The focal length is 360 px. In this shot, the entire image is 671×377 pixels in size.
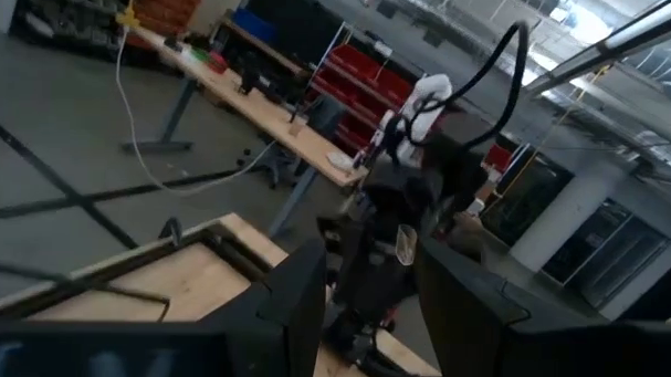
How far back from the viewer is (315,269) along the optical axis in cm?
8.2

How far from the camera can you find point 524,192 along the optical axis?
17.435ft

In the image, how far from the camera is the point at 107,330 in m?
0.034

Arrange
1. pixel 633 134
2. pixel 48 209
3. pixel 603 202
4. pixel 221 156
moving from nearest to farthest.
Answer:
1. pixel 48 209
2. pixel 221 156
3. pixel 633 134
4. pixel 603 202

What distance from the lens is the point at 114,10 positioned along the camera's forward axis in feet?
12.346

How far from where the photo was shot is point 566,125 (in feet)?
16.701

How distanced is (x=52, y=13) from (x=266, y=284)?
4510mm

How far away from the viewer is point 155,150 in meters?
2.858

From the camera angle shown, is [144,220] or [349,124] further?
[349,124]

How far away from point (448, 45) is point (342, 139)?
197.7 cm

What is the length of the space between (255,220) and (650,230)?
5552 mm

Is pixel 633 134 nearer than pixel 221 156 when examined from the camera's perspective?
No

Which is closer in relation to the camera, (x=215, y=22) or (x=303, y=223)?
(x=303, y=223)

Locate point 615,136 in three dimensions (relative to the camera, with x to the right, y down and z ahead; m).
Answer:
(3.877, -0.720, 4.846)

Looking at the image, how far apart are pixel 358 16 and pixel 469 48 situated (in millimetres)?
1625

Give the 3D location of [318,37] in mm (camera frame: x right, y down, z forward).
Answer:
(-224, -2068, 4905)

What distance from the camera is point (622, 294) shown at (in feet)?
16.491

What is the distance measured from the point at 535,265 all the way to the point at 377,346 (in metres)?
5.582

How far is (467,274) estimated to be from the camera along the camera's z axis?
0.254 ft

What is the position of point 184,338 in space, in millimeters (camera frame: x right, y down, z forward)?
(-14, 14, 34)

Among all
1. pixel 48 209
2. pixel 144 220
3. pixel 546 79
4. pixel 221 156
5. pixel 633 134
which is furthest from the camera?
pixel 633 134

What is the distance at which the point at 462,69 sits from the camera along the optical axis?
194.77 inches

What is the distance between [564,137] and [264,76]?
452.8cm
